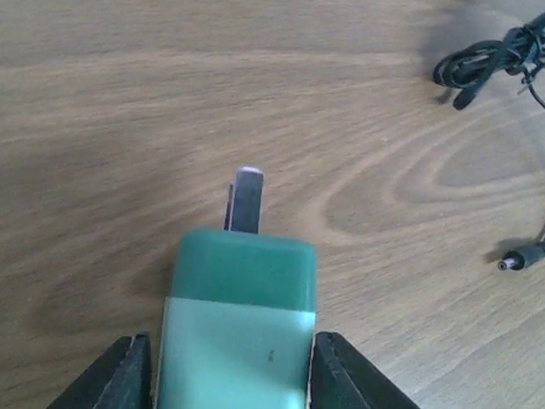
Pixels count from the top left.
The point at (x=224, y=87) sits 14.1 centimeters from the camera.
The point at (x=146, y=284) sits 11.9 centimeters from the camera.
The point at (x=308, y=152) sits 15.5 centimeters from the camera.
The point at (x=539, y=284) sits 21.4 centimeters from the camera.
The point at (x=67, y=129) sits 11.3 centimeters from the camera.
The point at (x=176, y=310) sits 7.8 centimeters from the camera.
